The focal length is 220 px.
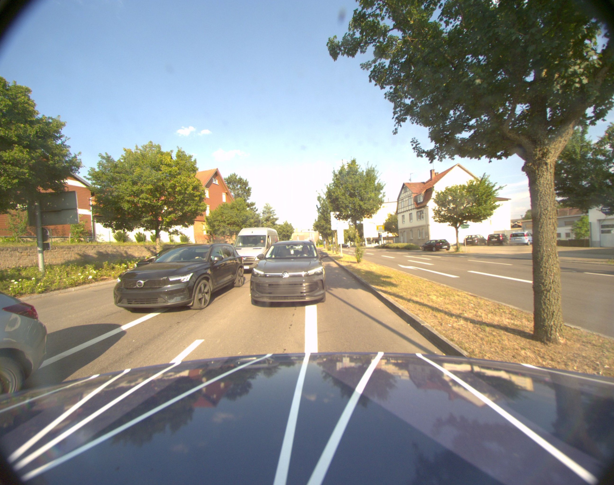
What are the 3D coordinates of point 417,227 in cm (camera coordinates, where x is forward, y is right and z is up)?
(3604, 1835, 295)

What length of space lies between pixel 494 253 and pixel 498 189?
5865 mm

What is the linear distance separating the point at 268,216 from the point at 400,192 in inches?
1128

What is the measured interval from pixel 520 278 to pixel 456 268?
323 centimetres

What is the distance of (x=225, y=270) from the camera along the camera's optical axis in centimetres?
676

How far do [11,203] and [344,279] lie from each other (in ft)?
39.7

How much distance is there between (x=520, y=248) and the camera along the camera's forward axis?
21.9 m

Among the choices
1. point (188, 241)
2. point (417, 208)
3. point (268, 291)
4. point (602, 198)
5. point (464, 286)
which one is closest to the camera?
point (268, 291)

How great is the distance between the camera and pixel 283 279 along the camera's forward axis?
469 cm

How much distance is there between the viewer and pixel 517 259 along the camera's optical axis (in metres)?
15.1

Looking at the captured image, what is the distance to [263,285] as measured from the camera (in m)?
4.74

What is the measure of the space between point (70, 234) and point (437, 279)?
91.2 ft

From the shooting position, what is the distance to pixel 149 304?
4.40 metres

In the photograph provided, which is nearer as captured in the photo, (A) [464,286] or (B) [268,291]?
(B) [268,291]

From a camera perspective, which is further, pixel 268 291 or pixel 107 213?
pixel 107 213

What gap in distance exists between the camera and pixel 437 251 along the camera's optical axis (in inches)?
1012

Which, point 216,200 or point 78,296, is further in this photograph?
point 216,200

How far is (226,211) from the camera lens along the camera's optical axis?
2427cm

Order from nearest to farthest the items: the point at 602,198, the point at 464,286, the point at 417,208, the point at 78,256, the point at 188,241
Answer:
the point at 464,286 < the point at 602,198 < the point at 78,256 < the point at 188,241 < the point at 417,208

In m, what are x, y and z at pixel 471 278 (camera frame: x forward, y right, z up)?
(8.96, 6.78, -1.37)

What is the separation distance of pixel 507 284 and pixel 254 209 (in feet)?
136

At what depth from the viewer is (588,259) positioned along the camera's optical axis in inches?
512

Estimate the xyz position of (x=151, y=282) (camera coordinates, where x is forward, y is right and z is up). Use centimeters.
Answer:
(446, -325, -79)
